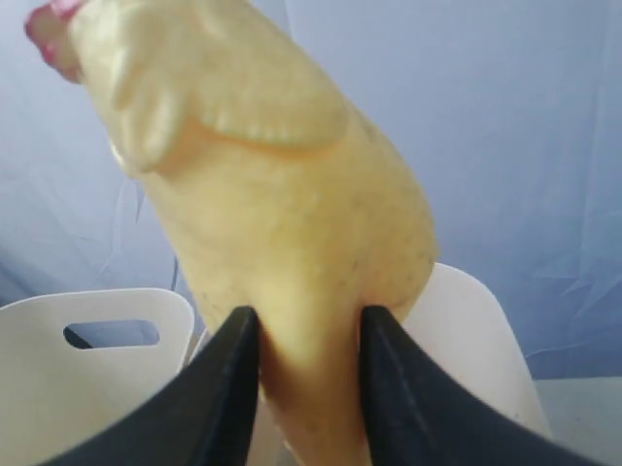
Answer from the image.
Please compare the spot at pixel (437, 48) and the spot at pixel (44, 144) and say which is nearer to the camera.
the spot at pixel (437, 48)
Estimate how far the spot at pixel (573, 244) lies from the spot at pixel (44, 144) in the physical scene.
~540 mm
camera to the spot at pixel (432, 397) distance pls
Its depth is about 76 mm.
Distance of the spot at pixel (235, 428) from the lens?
It's about 85 mm away.
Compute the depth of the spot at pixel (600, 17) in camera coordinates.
That's 364 mm.
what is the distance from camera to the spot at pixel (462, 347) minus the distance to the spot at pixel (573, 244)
Looks like -147 mm.
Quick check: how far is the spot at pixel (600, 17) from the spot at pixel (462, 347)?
Around 268 mm.
